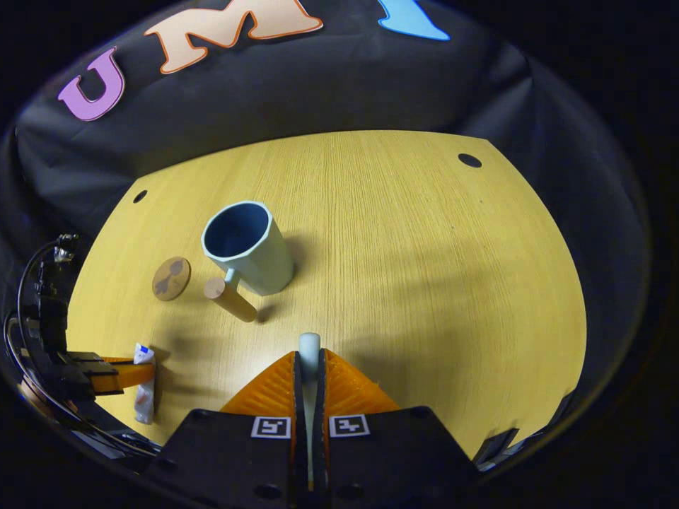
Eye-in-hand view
Give an estimate of the distance between the slim white toothbrush seen at <309, 350> and the round yellow wood-grain desktop seen at <421, 283>.
[1] 8 cm
[2] 17 cm
[3] 12 cm
[2] 17 cm
Give an estimate of the distance between the dark printed motif seen at <175, 268> and the wooden peg handle seen at <235, 302>.
[1] 20 cm
[2] 10 cm
[1] 20 cm
Give an estimate of the distance between the point at <310, 194> and the point at <458, 399>.
[1] 25 cm
[2] 38 cm
[3] 17 cm
[2] 38 cm
Give an estimate of the distance between the point at <322, 305> and the point at <221, 176>.
[1] 91 cm
[2] 39 cm
[3] 59 cm
[2] 39 cm
Give an estimate of the distance between the point at <491, 347> and the point at <238, 165>.
[1] 27 cm
[2] 126 cm
[3] 58 cm
[3] 58 cm
Give me the range from the camera to the slim white toothbrush seen at <309, 350>.
[1] 63 cm
[2] 13 cm
[3] 6 cm
[4] 29 cm
[2] 13 cm
What's the z-distance of the wooden peg handle seen at <235, 302> from the camera?
[1] 18 cm
[2] 34 cm
[1] 18 cm
